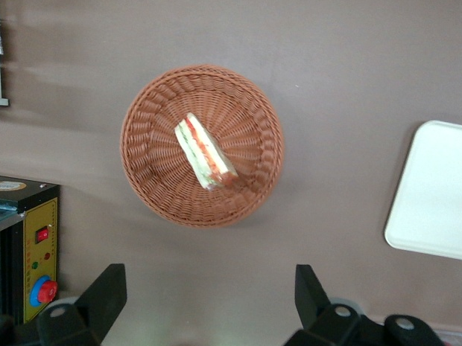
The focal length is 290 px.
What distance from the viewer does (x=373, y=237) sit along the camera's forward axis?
0.600 metres

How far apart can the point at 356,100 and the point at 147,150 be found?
412 millimetres

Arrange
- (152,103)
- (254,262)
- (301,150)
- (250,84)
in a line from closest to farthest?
1. (250,84)
2. (152,103)
3. (301,150)
4. (254,262)

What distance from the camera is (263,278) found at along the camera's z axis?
2.053 ft

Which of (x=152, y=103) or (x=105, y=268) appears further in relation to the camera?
(x=105, y=268)

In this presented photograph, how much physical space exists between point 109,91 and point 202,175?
26.5 cm

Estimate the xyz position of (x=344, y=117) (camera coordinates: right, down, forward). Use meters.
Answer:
(0.218, -0.108, 0.554)

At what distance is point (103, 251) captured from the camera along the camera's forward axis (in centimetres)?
62.3

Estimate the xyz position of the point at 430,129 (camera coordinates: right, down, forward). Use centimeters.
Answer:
(38.5, -8.3, 55.0)

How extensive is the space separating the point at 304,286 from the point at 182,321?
0.618 metres

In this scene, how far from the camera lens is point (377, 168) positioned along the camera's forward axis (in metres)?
0.572

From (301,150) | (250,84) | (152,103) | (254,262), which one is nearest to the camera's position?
(250,84)

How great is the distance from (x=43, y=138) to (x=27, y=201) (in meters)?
0.144

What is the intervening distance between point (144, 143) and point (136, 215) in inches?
6.18

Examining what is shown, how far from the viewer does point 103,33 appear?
1.762 ft

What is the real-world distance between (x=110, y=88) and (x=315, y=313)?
1.835 ft

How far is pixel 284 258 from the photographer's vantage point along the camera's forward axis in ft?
2.019

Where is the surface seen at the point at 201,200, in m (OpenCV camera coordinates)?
(-0.059, 0.055, 0.578)

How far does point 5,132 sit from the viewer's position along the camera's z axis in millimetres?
578

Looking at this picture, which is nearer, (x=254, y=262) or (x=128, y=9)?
(x=128, y=9)

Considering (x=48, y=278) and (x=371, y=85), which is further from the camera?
(x=48, y=278)

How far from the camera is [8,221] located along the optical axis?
45.9cm

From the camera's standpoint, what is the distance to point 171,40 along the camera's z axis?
0.536 metres
